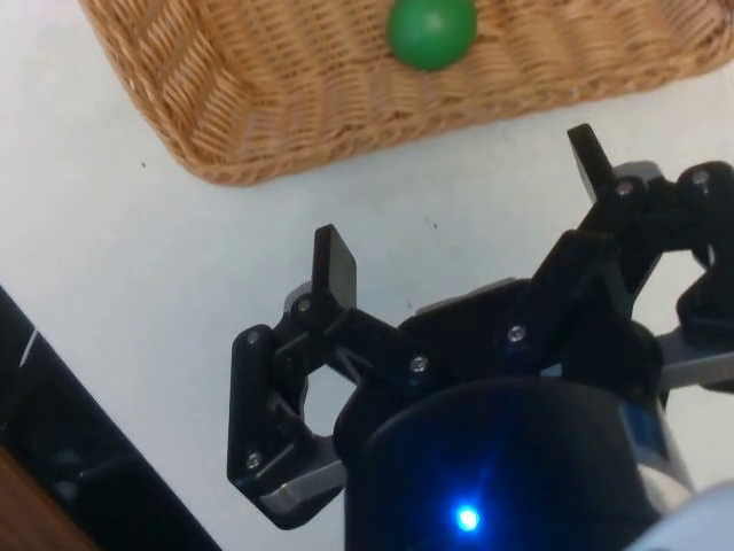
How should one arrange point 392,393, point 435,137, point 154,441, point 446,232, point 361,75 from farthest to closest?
point 154,441 > point 446,232 > point 435,137 > point 361,75 > point 392,393

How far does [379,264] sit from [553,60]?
0.181 meters

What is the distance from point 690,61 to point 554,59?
0.060m

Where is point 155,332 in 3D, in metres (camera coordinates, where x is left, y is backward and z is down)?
(0.165, -0.539, 0.034)

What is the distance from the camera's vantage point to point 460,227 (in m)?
0.440

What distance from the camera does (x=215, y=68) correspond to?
1.272 feet

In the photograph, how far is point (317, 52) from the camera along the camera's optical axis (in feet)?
1.241

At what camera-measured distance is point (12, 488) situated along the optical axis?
1016 millimetres

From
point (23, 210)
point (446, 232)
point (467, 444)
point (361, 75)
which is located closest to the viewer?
point (467, 444)

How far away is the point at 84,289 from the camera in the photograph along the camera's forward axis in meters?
0.526

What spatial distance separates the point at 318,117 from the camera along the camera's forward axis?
375 mm

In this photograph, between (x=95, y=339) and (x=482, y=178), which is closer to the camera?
(x=482, y=178)

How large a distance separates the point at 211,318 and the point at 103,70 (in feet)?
0.617

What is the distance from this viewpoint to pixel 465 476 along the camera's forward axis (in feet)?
0.358

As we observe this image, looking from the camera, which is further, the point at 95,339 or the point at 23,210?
the point at 95,339

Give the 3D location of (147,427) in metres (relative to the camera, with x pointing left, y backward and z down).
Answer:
(0.192, -0.609, 0.121)

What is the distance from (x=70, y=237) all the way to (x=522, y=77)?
33.4cm

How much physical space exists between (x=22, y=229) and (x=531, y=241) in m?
0.355

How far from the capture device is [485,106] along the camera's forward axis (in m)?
0.336

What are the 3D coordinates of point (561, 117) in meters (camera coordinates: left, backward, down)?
(-0.107, -0.389, -0.094)

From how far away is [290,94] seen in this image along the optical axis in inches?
15.39

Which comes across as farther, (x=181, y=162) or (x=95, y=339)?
(x=95, y=339)

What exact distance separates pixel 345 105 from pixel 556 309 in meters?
0.254
